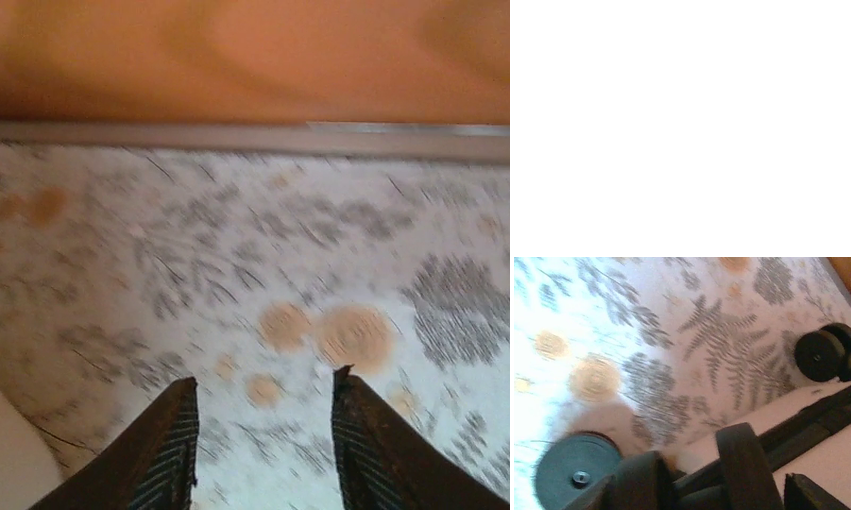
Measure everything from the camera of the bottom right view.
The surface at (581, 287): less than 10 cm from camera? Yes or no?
No
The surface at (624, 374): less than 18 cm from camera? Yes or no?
No
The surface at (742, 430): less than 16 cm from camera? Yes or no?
Yes
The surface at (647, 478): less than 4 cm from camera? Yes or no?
No
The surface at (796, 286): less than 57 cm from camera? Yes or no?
Yes
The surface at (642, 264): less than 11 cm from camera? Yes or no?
No
